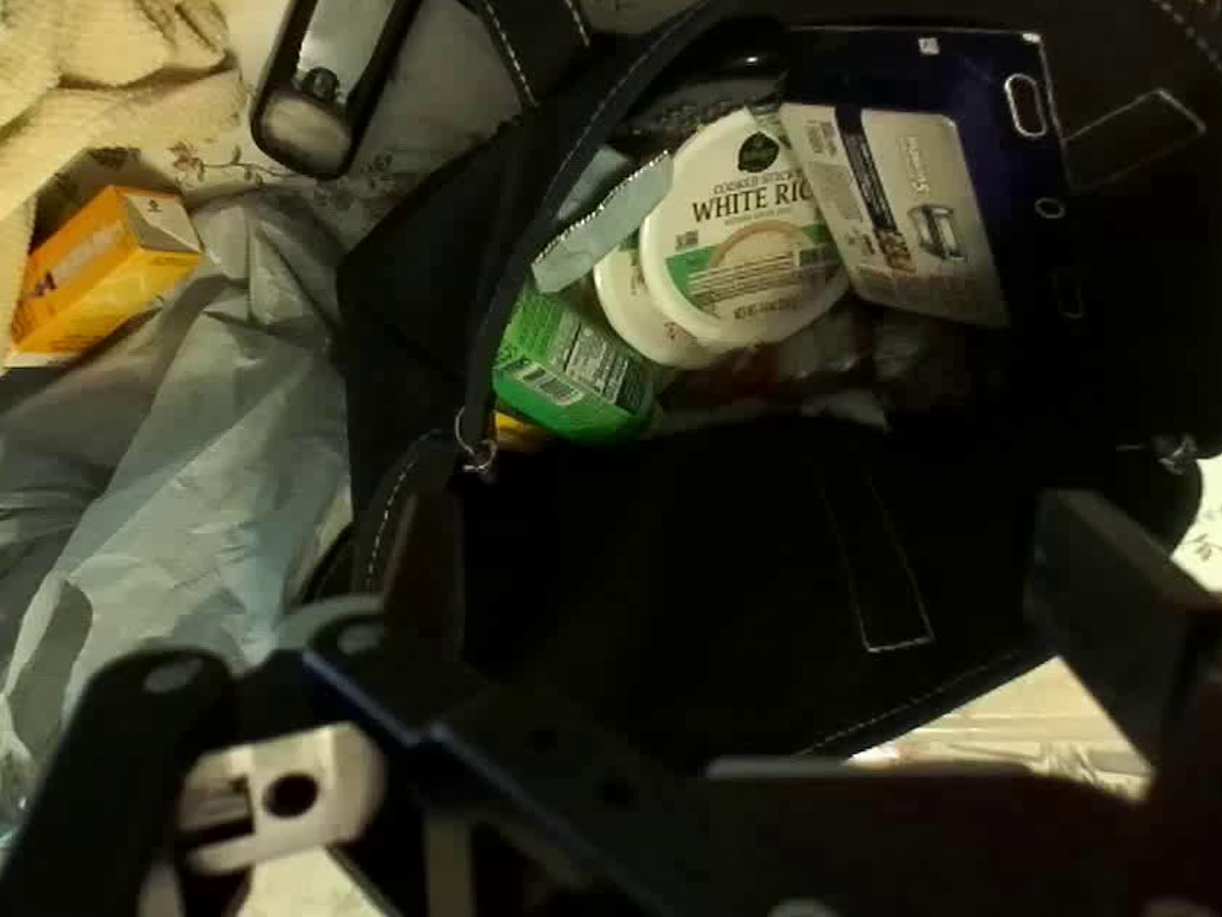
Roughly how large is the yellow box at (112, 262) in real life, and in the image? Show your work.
True size ≈ 12.8 cm
Edges: (13, 349), (181, 202)
Size in the image = √((181 - 13)² + (349 - 202)²) = 223 px
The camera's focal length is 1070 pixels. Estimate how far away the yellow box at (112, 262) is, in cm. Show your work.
Depth = focal length · true size / size in the image = 1070 · 12.8 / 223 = 61.4 cm
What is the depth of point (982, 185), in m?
0.448
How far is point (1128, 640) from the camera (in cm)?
13.4
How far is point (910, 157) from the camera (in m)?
0.449
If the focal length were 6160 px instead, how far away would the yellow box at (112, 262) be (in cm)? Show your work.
Depth = focal length · true size / size in the image = 6160 · 12.8 / 223 = 353.6 cm
